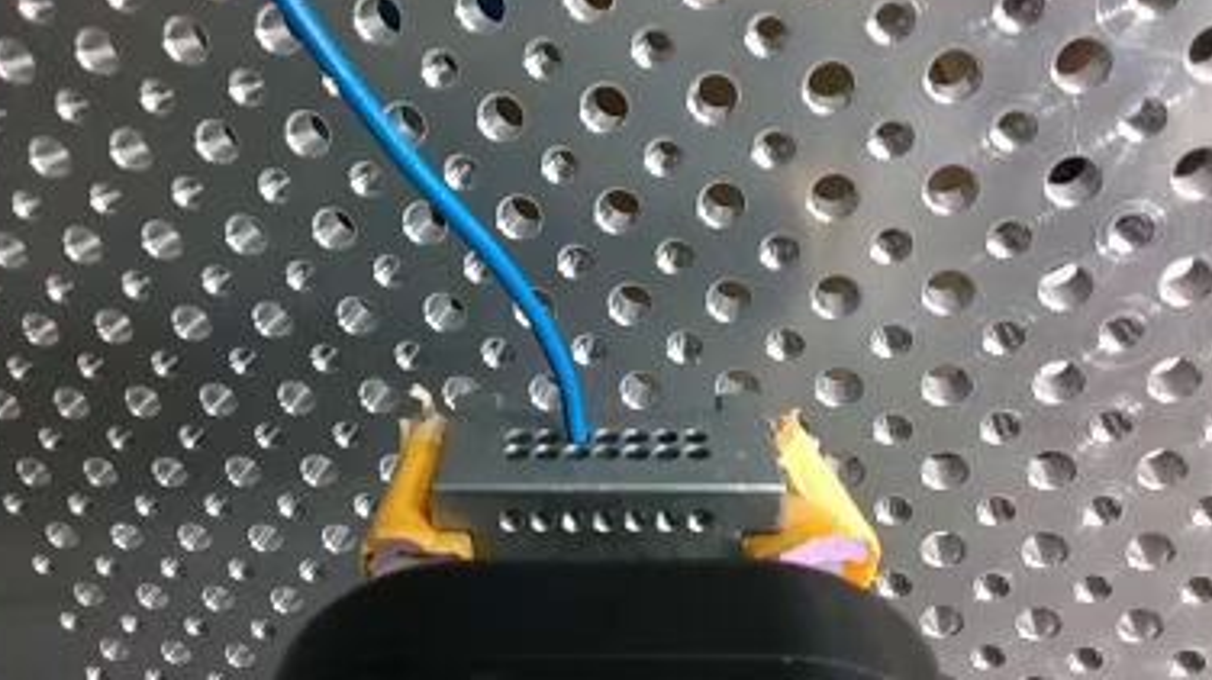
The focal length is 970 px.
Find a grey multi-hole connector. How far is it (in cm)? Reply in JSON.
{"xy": [649, 494], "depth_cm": 11.2}
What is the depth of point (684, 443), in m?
0.12
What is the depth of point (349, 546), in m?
0.24
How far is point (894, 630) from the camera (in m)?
0.08
